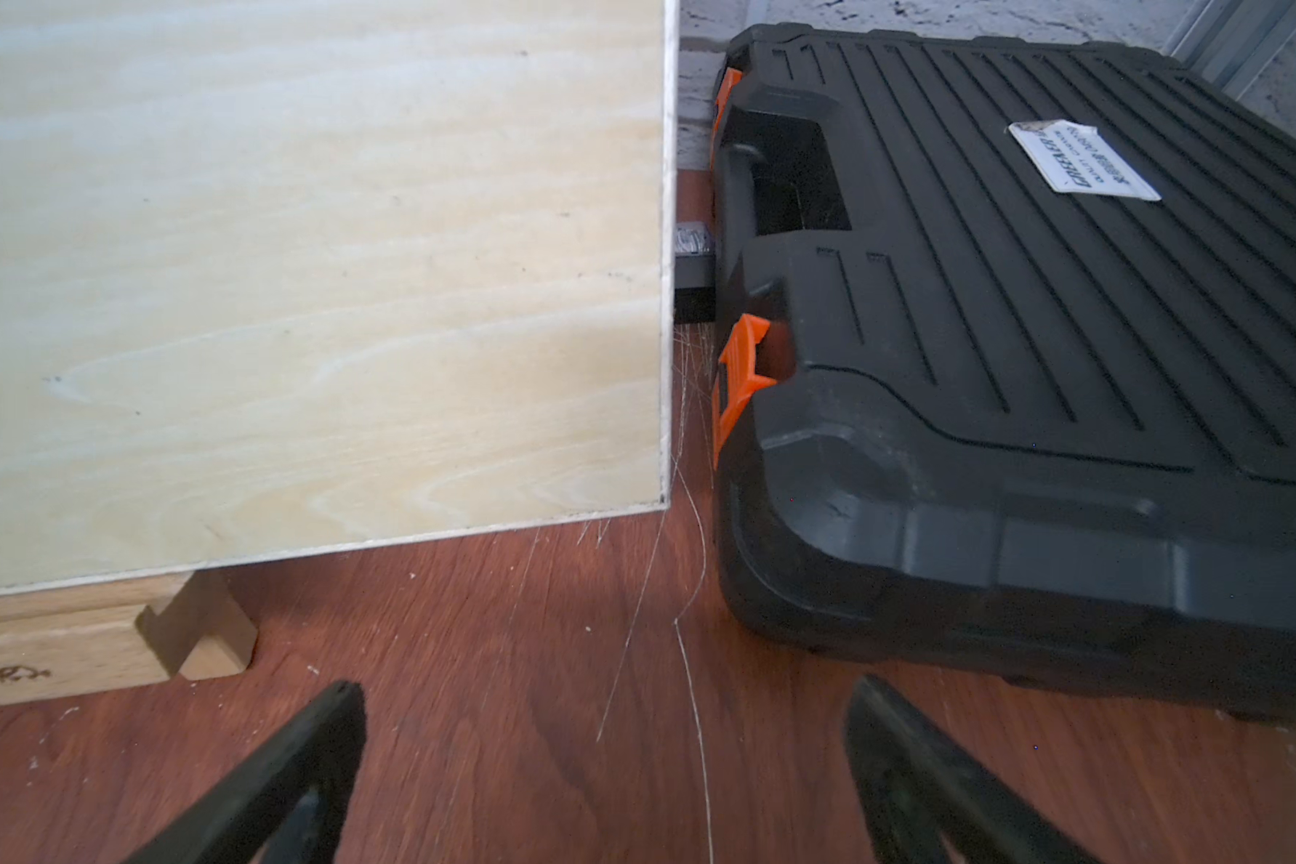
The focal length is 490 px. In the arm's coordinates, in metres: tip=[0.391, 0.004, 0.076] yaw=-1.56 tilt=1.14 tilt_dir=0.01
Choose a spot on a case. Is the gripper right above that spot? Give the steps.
Case: pixel (1028, 378)
Where the gripper would land: (609, 758)
Error right in the picture ≈ 0.115 m
Error up in the picture ≈ 0.076 m
Picture right, in the arm's axes = (cos(yaw), sin(yaw)) = (cos(-1.56), sin(-1.56)) = (0.011, -1.000)
Picture up, in the arm's axes = (-sin(yaw), cos(yaw)) = (1.000, 0.011)
Move = error right × picture right + error up × picture up = 0.115 × (0.011, -1.000) + 0.076 × (1.000, 0.011) = (0.077, -0.114) m
Goal = tip + move = (0.391, 0.004) + (0.077, -0.114) = (0.468, -0.110) m
Length of the move = √(0.077² + (-0.114)²) = 0.138 m
Lined up (within 0.02 m)? 0.138 ≥ 0.02, so no
